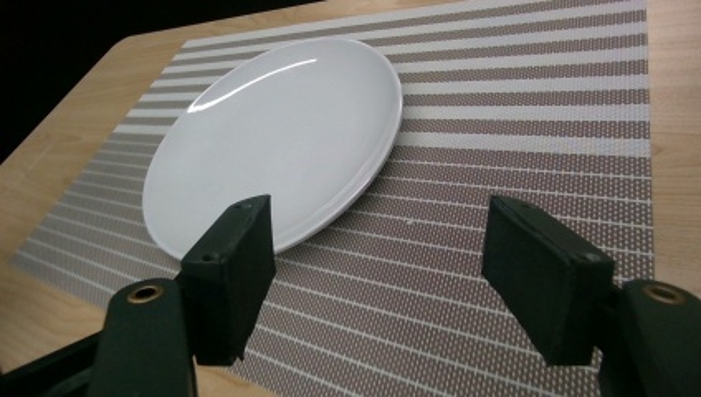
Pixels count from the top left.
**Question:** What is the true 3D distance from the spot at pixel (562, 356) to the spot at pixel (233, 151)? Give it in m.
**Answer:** 0.257m

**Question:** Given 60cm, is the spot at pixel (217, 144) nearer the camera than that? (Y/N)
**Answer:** Y

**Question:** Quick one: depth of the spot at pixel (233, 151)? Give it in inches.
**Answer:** 11.0in

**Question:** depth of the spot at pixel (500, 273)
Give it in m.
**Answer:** 0.091m

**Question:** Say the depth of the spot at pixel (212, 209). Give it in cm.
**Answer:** 24.9cm

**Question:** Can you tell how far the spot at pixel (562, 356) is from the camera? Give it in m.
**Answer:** 0.070m

